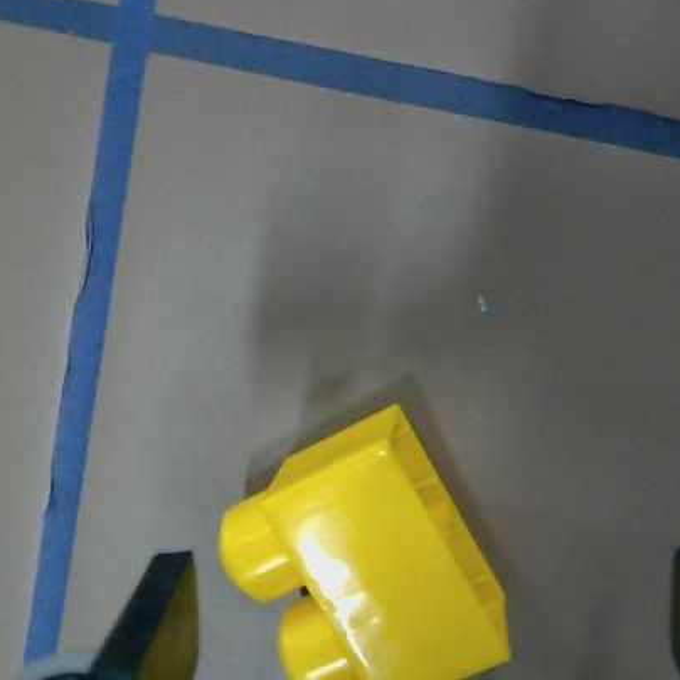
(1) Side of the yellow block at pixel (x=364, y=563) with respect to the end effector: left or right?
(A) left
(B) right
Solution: (A) left
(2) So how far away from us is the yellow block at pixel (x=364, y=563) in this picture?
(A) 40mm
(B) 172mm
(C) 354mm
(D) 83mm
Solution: (B) 172mm
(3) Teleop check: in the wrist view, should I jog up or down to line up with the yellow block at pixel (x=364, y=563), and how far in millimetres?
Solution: Down: 6mm.
